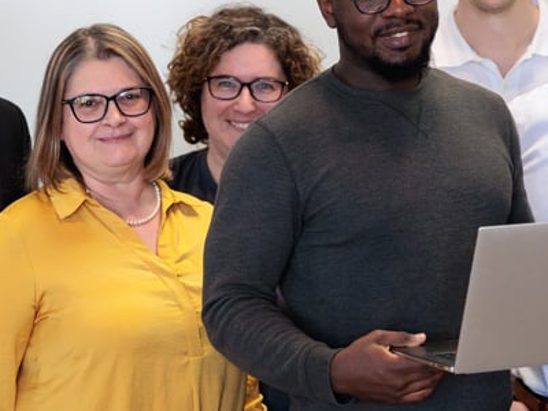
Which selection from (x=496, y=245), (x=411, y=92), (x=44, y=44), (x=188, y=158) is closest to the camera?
(x=496, y=245)

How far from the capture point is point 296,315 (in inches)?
80.1

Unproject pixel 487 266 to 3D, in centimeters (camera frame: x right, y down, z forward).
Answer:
(31, 9, 172)

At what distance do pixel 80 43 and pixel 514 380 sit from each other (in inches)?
47.9

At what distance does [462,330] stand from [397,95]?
50cm

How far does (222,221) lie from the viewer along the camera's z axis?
2004 millimetres

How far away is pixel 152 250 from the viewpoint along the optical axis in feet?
7.64

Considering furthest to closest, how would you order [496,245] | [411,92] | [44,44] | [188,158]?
[44,44], [188,158], [411,92], [496,245]

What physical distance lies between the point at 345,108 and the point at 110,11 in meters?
1.65

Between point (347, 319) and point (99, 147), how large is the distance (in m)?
0.63

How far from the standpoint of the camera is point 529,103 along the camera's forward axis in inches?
108

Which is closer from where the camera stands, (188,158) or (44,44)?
(188,158)

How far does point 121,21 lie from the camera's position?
3.53m

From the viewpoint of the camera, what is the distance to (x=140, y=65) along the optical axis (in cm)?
235

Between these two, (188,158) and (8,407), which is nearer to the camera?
(8,407)

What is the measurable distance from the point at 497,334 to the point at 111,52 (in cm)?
99

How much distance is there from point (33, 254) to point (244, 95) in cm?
72

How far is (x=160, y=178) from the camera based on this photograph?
250 centimetres

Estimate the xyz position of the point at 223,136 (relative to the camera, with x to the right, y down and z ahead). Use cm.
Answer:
(-11, -16, 273)

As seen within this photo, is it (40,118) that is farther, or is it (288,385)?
(40,118)

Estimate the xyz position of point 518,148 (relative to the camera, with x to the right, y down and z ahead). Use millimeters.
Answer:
(449, -105, 2179)

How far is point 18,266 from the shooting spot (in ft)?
7.19

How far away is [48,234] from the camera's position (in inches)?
88.1
